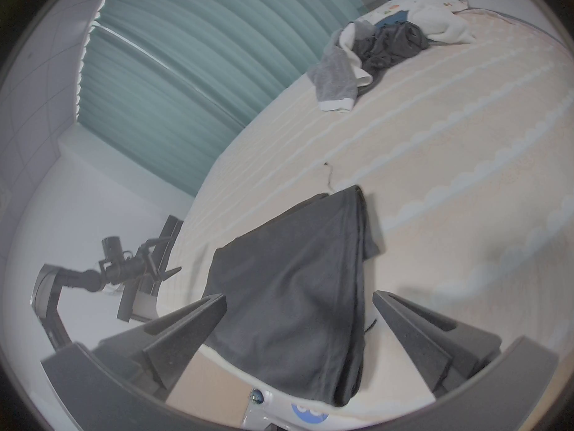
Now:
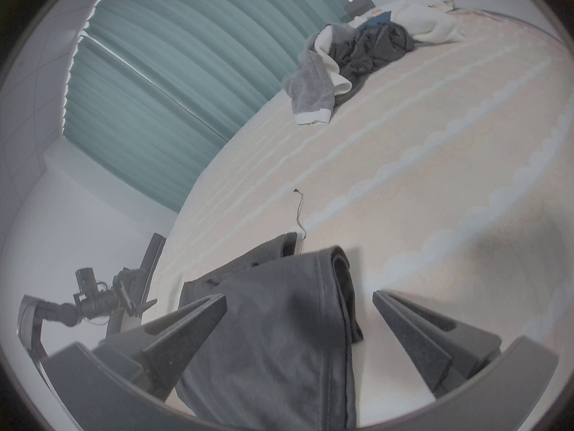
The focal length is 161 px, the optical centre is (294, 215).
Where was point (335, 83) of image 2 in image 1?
[358, 76]
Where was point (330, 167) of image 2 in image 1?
[355, 145]
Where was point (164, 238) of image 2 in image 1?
[180, 220]
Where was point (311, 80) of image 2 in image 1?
[337, 73]
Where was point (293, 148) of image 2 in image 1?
[320, 131]
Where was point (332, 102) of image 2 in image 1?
[355, 93]
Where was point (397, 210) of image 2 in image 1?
[407, 174]
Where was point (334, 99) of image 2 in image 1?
[357, 90]
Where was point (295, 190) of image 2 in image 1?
[325, 163]
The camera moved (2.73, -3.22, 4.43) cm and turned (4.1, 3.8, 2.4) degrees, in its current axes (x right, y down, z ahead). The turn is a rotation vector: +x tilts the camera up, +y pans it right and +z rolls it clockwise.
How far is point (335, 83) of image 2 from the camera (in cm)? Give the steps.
In image 1: (358, 76)
Lens distortion: too large to triangulate
Estimated depth ≈ 22.4 cm
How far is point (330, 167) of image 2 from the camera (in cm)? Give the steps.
In image 1: (355, 145)
Lens distortion: too large to triangulate
Estimated depth ≈ 18.3 cm
